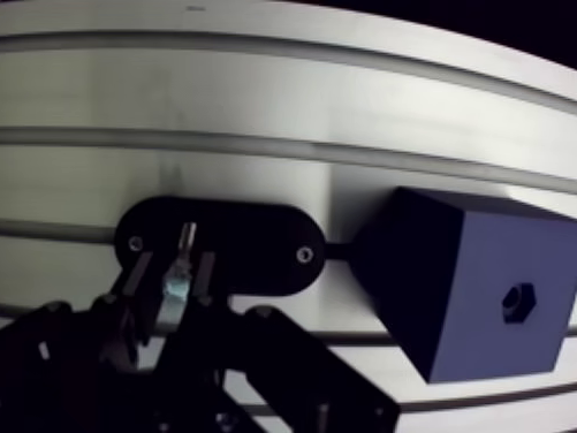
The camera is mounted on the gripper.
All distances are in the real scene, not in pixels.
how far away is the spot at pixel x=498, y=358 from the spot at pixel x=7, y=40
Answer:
29.2cm or so.
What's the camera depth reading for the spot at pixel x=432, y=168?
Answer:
23.0cm.
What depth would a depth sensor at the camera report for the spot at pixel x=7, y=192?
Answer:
The spot at pixel x=7, y=192 sits about 19.9cm away.
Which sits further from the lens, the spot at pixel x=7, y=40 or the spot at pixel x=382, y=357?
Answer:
My answer is the spot at pixel x=382, y=357.
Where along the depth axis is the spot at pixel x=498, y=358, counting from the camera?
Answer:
Around 17.2cm.
